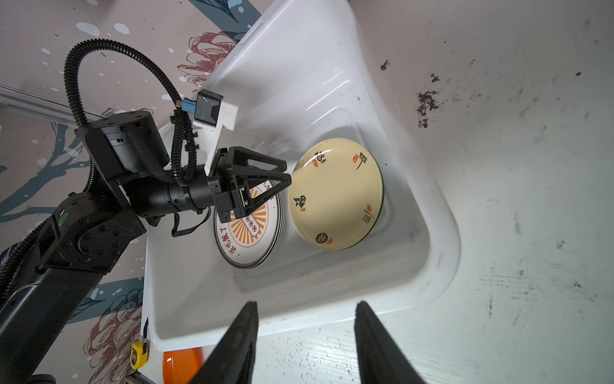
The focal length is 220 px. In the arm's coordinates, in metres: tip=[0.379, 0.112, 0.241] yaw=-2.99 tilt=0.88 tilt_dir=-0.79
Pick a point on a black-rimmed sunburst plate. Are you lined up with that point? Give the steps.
Black-rimmed sunburst plate: pixel (247, 233)
Going straight down, the gripper lands at: (407, 261)
Gap right in the picture ~ -0.273 m
Gap up in the picture ~ 0.038 m
Picture right, in the arm's axes = (cos(yaw), sin(yaw)) = (cos(-2.99), sin(-2.99)) = (-0.989, -0.151)
Picture up, in the arm's axes = (-sin(yaw), cos(yaw)) = (0.151, -0.989)
Move = gap right * picture right + gap up * picture up = -0.273 * (-0.989, -0.151) + 0.038 * (0.151, -0.989) = (0.276, 0.004) m
Target = tip + move = (0.379, 0.112) + (0.276, 0.004) = (0.655, 0.116) m
Distance to move = sqrt(0.276**2 + 0.004**2) = 0.276 m
Lined up (within 0.02 m)? 0.276 >= 0.02, so no
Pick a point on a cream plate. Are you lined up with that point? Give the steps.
Cream plate: pixel (335, 196)
Going straight down, the gripper lands at: (407, 261)
Gap right in the picture ~ -0.087 m
Gap up in the picture ~ 0.085 m
Picture right, in the arm's axes = (cos(yaw), sin(yaw)) = (cos(-2.99), sin(-2.99)) = (-0.989, -0.151)
Picture up, in the arm's axes = (-sin(yaw), cos(yaw)) = (0.151, -0.989)
Move = gap right * picture right + gap up * picture up = -0.087 * (-0.989, -0.151) + 0.085 * (0.151, -0.989) = (0.099, -0.071) m
Target = tip + move = (0.379, 0.112) + (0.099, -0.071) = (0.478, 0.041) m
Distance to move = sqrt(0.099**2 + (-0.071)**2) = 0.122 m
Lined up (within 0.02 m)? 0.122 >= 0.02, so no
